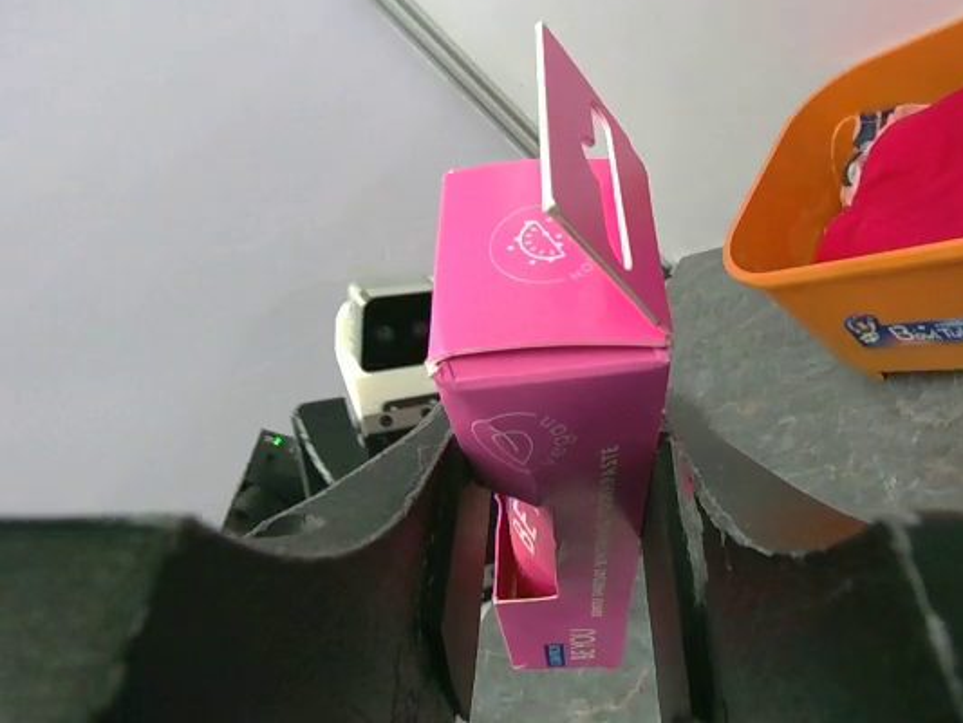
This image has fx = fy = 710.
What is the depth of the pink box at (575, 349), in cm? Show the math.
True size ~ 3.2 cm
Edges: (430, 340), (670, 356)
Apparent size = sqrt((670 - 430)**2 + (356 - 340)**2) = 241 px
Depth = focal length * true size / apparent size = 710 * 3.2 / 241 = 9.4 cm
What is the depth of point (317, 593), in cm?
4.4
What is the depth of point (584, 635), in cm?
17.3
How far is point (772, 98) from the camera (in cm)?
75.7
